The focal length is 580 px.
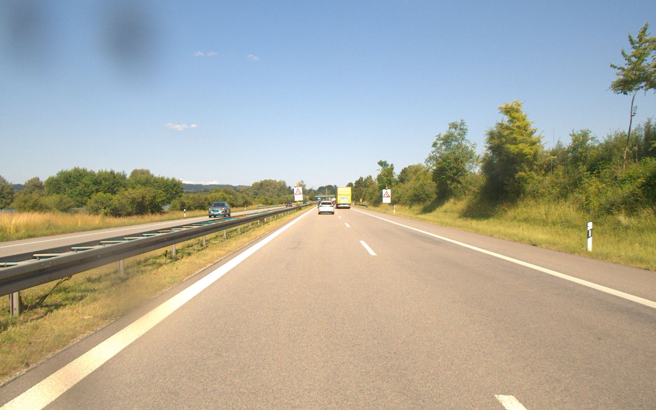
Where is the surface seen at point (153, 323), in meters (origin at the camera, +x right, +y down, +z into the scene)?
(-2.13, 1.38, 7.12)

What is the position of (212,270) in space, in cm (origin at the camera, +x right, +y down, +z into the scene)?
(-249, 134, 1250)

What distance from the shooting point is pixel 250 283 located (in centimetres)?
1072

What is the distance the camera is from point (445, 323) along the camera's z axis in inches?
287

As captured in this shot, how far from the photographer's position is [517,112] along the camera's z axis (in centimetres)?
3493

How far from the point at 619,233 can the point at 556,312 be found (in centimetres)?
1529

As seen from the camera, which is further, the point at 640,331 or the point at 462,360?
the point at 640,331

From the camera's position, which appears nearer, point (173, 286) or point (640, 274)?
point (173, 286)

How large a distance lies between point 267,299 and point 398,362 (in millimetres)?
3764

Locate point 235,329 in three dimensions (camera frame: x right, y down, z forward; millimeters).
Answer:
(-1102, 1416, 6963)

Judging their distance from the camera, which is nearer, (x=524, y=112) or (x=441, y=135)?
(x=524, y=112)

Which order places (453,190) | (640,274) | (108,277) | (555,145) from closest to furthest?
(108,277) → (640,274) → (555,145) → (453,190)

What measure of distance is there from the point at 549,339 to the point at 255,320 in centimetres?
353

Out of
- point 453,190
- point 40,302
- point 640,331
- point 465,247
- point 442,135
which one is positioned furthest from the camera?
point 453,190

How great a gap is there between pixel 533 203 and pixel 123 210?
54.8 metres

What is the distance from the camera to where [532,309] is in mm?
8201

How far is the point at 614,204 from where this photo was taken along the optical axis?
23641 millimetres

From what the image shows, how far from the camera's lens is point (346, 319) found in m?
7.47

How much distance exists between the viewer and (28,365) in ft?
17.7

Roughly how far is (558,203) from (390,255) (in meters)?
17.4

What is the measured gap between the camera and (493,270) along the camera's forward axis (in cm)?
1289

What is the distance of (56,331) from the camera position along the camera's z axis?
259 inches

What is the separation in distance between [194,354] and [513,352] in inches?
127
